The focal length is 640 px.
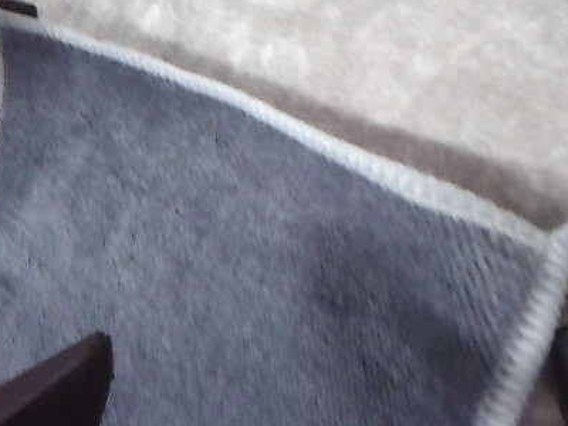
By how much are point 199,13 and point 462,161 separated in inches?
4.95

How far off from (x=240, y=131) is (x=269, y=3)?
43mm

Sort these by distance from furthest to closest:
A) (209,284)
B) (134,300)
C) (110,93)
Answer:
1. (110,93)
2. (134,300)
3. (209,284)

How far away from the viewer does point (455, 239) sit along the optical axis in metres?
0.140

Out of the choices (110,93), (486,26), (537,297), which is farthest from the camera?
(110,93)

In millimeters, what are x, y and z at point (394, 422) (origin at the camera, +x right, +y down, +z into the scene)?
(25, 47, 144)

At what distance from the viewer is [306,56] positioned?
0.621 feet

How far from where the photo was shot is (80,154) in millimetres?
261

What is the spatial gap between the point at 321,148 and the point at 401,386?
0.200 feet

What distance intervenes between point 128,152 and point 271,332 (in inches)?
3.97

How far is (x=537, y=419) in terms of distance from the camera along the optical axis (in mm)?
123

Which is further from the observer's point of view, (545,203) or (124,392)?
(124,392)

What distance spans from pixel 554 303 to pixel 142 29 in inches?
7.55

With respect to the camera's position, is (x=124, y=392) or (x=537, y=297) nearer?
(x=537, y=297)

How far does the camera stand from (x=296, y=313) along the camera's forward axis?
17.0 cm

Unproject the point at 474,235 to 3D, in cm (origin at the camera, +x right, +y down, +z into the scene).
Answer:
(4.1, 0.5, 13.7)

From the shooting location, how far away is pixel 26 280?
0.867 feet

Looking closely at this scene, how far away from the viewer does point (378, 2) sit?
17.5cm

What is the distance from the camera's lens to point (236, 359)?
180 mm

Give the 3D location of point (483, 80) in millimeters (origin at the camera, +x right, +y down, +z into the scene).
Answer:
(47, -31, 147)

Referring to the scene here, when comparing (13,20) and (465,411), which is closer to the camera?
(465,411)

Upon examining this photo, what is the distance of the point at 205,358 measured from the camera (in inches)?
7.41

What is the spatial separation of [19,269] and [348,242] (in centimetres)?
16.5
